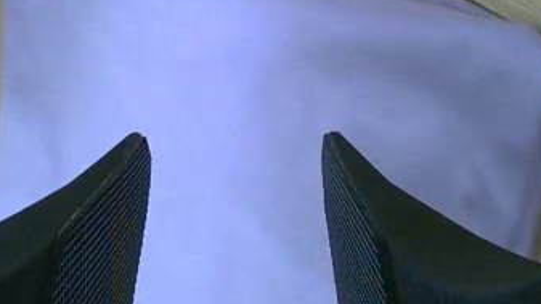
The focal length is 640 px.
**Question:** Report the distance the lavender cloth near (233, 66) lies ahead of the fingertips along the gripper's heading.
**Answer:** approx. 6.5 cm

